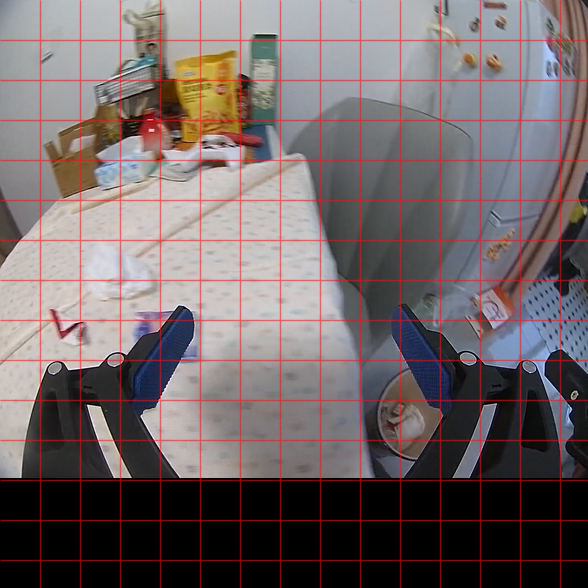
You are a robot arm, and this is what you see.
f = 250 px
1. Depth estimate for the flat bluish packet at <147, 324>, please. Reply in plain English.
207 mm.
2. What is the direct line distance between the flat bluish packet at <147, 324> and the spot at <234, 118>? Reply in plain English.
approx 700 mm
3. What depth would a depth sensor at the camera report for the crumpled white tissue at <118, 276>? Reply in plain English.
Looks like 232 mm.
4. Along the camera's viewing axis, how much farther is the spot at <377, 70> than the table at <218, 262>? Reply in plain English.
512 mm behind.
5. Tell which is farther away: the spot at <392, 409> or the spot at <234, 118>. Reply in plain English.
I'd go with the spot at <234, 118>.
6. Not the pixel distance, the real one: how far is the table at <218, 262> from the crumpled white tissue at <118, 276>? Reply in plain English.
Roughly 131 mm.
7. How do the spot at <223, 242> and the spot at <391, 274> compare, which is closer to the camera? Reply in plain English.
Pretty sure it's the spot at <223, 242>.
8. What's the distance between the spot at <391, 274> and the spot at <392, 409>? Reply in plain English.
They're about 445 mm apart.
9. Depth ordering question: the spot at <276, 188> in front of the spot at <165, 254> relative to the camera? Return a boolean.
False
